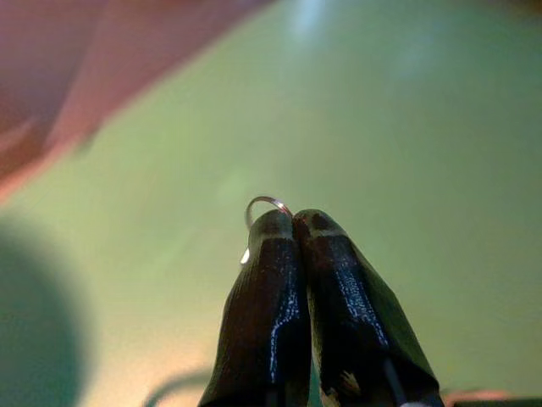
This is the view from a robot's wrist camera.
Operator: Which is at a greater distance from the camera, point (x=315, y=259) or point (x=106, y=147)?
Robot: Point (x=106, y=147)
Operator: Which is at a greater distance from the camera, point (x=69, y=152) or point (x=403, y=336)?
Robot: Point (x=69, y=152)
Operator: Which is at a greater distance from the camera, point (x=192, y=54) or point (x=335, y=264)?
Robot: Point (x=192, y=54)
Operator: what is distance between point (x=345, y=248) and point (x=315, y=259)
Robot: 0.7 centimetres
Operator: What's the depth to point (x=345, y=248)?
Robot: 7.2 centimetres
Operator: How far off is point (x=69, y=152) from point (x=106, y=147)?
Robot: 2.2 centimetres
